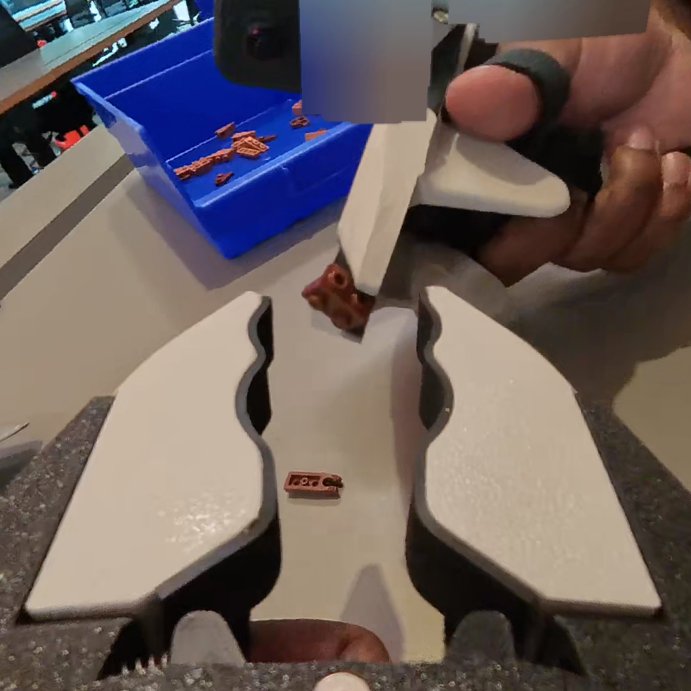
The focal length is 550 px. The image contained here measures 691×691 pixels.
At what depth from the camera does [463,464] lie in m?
0.080

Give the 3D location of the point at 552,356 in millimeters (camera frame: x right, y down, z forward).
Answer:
(88, 4, 232)

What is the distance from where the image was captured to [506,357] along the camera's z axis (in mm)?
102

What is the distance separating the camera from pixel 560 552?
68 mm

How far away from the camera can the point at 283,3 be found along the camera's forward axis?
0.214 m

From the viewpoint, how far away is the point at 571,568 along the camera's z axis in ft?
0.217

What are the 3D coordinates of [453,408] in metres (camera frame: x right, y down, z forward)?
(0.018, 0.010, 0.090)

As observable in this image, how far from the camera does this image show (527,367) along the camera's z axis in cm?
9.9

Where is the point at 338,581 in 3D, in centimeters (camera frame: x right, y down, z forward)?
(-0.2, 8.0, 18.8)

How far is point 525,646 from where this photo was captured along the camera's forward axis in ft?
0.216

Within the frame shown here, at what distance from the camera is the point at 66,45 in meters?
2.578

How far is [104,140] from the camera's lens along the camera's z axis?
0.724m

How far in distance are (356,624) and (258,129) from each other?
50.9 cm
